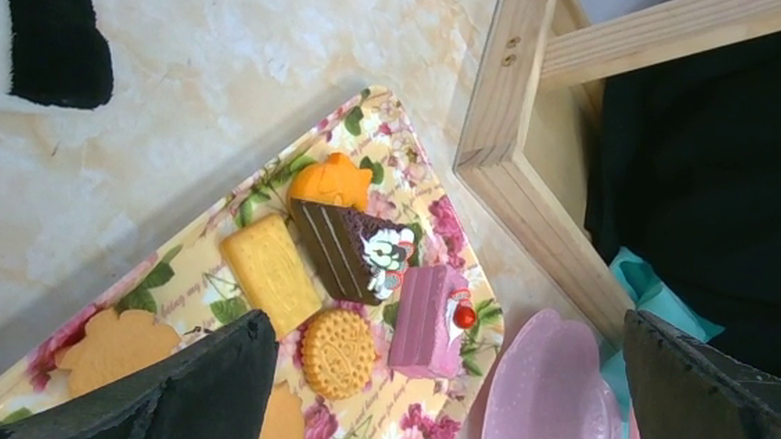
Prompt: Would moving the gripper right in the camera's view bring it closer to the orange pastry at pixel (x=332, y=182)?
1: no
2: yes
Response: 1: no

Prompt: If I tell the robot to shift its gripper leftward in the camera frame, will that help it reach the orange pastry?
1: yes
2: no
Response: 1: yes

